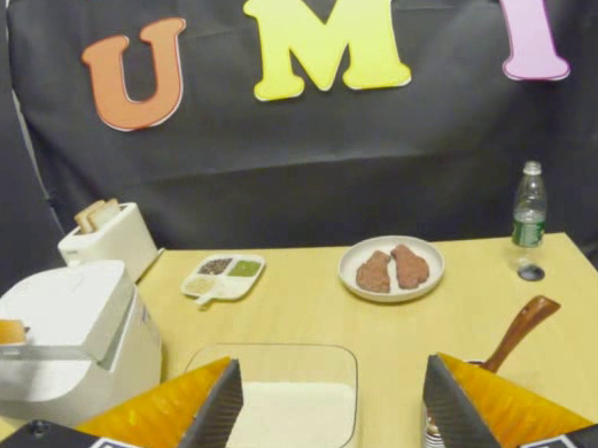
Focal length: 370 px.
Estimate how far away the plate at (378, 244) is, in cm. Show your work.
Actual span: about 20.5 cm
Edges: (339, 269), (444, 269)
Apparent span = 444 - 339 = 105 px
Depth = focal length * actual span / apparent span = 370 * 20.5 / 105 = 72.2 cm
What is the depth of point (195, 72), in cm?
78.1
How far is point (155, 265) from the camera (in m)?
0.837
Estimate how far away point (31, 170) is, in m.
0.790
